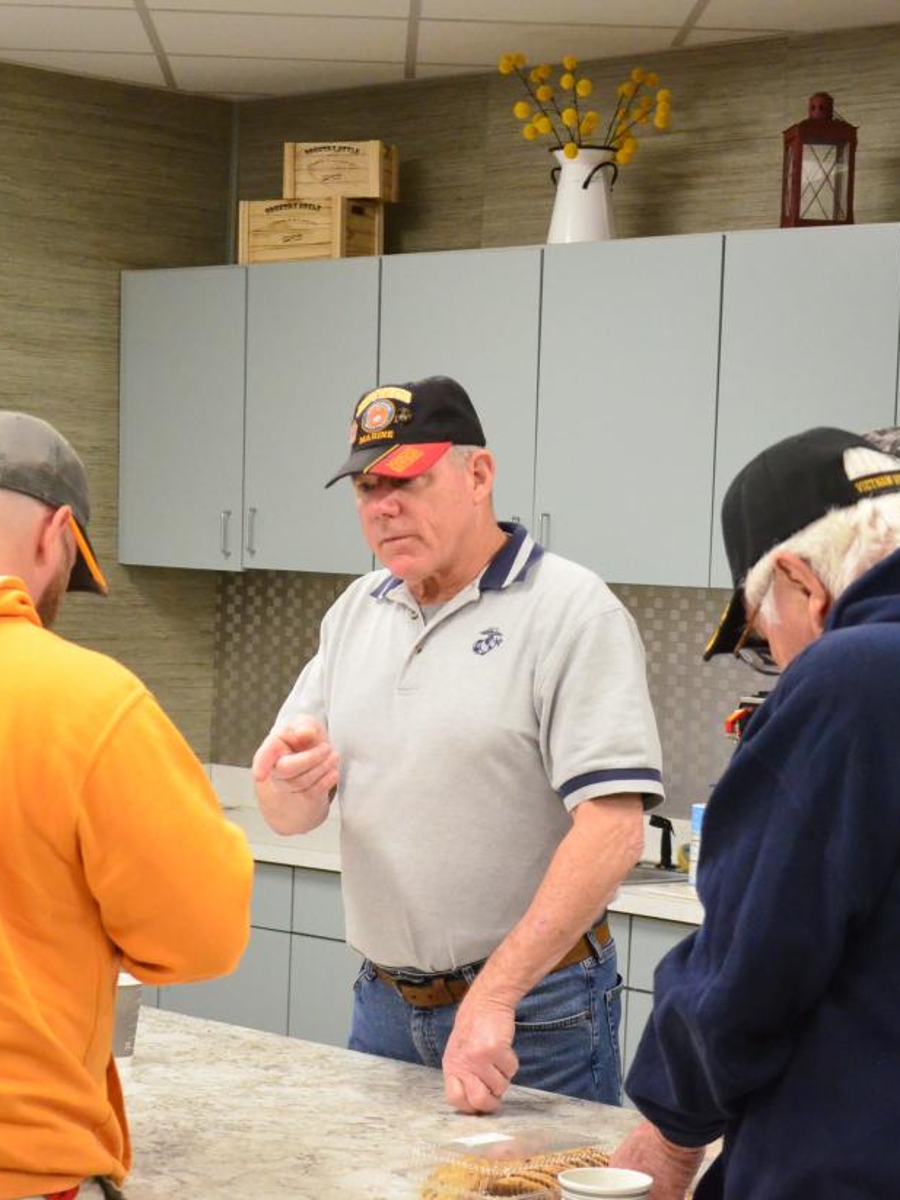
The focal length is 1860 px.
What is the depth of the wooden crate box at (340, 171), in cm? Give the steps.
Edge pixels: (282, 168), (398, 172)
Real size ≈ 30.0 cm
Size in the image = sqrt((398 - 282)^2 + (172 - 168)^2) = 116 px
Distance from the camera = focal length * real size / size in the image = 1860 * 30.0 / 116 = 481.0 cm
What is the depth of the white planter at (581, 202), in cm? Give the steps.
Edge pixels: (584, 147), (577, 243)
Real size ≈ 22.8 cm
Size in the image = sqrt((584 - 577)^2 + (243 - 147)^2) = 96 px
Distance from the camera = focal length * real size / size in the image = 1860 * 22.8 / 96 = 441.8 cm
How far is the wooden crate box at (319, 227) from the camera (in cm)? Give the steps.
Edge pixels: (237, 233), (384, 225)
Real size ≈ 38.2 cm
Size in the image = sqrt((384 - 237)^2 + (233 - 225)^2) = 147 px
Distance from the camera = focal length * real size / size in the image = 1860 * 38.2 / 147 = 483.3 cm
